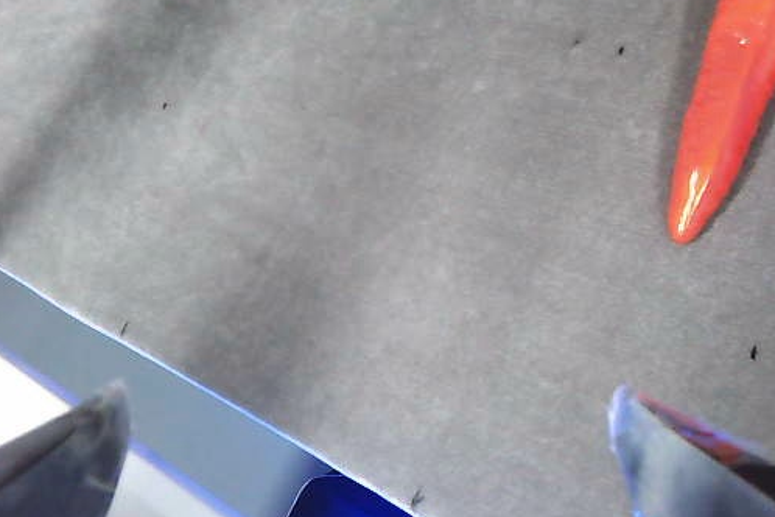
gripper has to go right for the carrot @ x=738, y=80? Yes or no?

yes

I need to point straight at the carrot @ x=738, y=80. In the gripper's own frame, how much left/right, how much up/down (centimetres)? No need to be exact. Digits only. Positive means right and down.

[16, -4]

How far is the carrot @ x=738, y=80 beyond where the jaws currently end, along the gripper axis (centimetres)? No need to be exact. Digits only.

20

